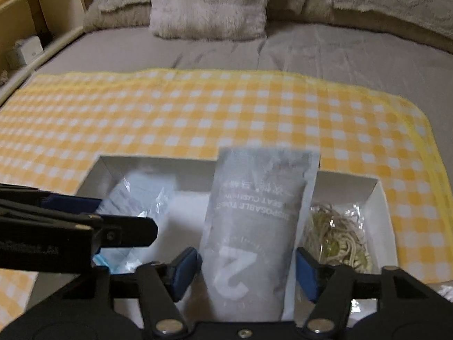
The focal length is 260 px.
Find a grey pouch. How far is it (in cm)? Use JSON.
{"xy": [261, 190], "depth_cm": 13.6}
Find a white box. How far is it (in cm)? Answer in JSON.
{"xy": [181, 228], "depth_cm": 26.3}
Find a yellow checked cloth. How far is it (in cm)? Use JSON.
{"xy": [50, 132], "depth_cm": 38.3}
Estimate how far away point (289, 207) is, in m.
0.14
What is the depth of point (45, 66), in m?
0.57
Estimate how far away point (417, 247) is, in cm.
23.6
